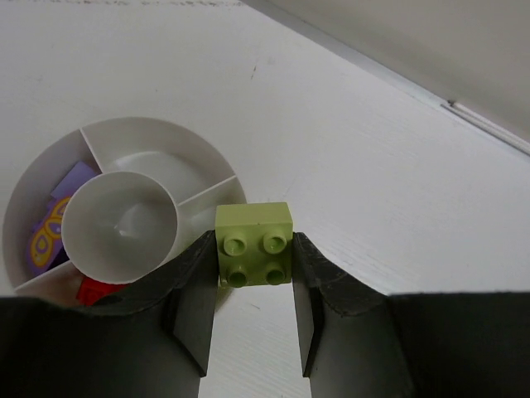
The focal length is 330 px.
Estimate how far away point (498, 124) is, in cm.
37.5
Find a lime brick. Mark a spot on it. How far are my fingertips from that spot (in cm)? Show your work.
Where the fingertips would meet: at (254, 239), depth ≈ 14.9 cm
Lime brick: at (254, 243), depth ≈ 13.6 cm
Ahead = object depth − fingertip depth = 13.6 − 14.9 = -1.3 cm
Right of the fingertips ≈ 0.1 cm
Down from the fingertips ≈ 0.0 cm
Total distance = √(ahead² + right² + down²) = √((-1.3)² + 0.1² + 0.0²) = 1.3 cm
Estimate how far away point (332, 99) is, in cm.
34.0
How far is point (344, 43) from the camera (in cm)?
36.0
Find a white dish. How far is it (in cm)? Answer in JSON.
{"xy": [145, 143], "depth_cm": 23.3}
